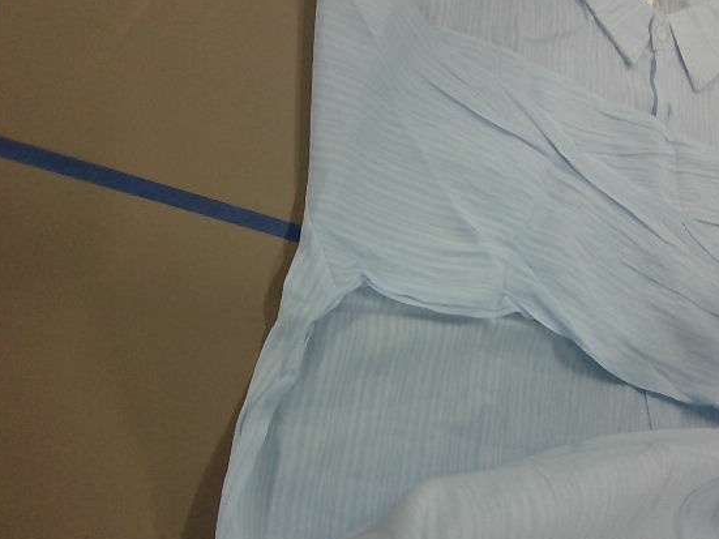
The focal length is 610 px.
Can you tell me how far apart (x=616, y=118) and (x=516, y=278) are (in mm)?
155

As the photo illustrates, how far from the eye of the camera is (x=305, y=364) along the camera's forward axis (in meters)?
0.315

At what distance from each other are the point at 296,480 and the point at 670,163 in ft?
1.121

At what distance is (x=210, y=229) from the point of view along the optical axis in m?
0.317

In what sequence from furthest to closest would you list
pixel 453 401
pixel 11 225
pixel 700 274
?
1. pixel 700 274
2. pixel 453 401
3. pixel 11 225

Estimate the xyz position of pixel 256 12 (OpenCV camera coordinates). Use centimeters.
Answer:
(-6.0, -14.9, 35.4)

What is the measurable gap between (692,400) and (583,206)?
0.145 m

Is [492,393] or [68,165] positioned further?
[492,393]

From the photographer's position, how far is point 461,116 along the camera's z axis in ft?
1.259

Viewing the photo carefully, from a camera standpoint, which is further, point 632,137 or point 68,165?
point 632,137

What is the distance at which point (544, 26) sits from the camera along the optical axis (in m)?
0.427

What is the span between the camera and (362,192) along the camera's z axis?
1.147 ft

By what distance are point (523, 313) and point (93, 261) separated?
0.240 m

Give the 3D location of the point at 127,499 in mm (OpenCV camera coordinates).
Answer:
(-105, 104, 276)

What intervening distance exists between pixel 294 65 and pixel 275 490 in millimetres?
234

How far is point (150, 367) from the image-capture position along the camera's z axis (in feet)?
0.957

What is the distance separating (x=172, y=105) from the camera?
0.325 m

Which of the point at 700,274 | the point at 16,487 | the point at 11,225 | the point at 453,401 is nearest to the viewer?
the point at 16,487

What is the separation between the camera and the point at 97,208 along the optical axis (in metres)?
0.300

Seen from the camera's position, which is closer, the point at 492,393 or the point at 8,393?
the point at 8,393

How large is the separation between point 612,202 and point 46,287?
345 mm

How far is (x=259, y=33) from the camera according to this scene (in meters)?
0.351

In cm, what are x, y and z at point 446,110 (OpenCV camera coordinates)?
(5.5, -10.0, 38.1)
